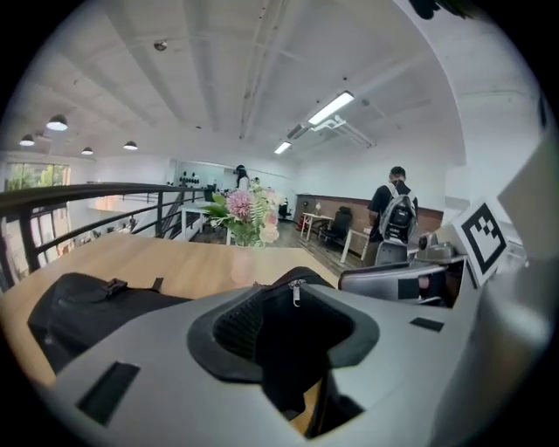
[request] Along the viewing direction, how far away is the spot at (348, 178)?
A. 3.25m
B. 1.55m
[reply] A
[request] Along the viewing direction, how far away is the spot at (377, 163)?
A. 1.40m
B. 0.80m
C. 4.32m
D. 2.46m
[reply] D
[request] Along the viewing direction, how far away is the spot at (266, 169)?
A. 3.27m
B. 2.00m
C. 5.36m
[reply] C
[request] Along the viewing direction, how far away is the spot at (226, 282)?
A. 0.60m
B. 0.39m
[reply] B
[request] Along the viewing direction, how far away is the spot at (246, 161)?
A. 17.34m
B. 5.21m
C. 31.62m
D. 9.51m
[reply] B
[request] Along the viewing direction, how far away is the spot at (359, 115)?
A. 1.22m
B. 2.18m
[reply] B
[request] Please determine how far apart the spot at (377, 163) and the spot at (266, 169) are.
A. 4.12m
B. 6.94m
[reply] A
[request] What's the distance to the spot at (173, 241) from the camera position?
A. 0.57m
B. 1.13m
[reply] A
